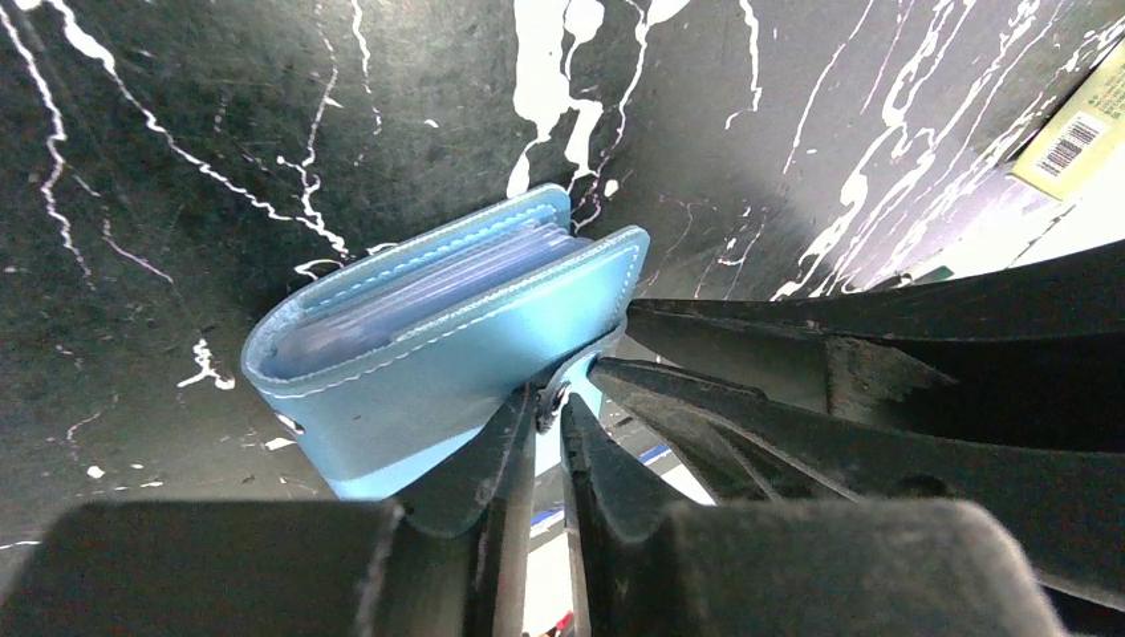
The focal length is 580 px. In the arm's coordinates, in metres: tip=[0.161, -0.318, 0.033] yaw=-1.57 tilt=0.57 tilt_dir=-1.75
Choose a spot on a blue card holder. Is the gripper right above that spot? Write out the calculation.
Blue card holder: pixel (385, 404)
Spot straight below the gripper: (543, 392)
Error right in the image: about -0.036 m
Error up in the image: about 0.034 m, after correcting for the viewing angle (in raw pixels, the point is below the landing spot)
Image right, in the arm's axes = (cos(yaw), sin(yaw)) = (cos(-1.57), sin(-1.57)) = (0.001, -1.000)
Image up, in the arm's axes = (-sin(yaw), cos(yaw)) = (1.000, 0.001)
Move = error right * image right + error up * image up = -0.036 * (0.001, -1.000) + 0.034 * (1.000, 0.001) = (0.034, 0.036) m
Goal = tip + move = (0.161, -0.318) + (0.034, 0.036) = (0.195, -0.282) m
Distance to move = sqrt(0.034^2 + 0.036^2) = 0.050 m
Lined up (within 0.02 m)? 0.050 >= 0.02, so no
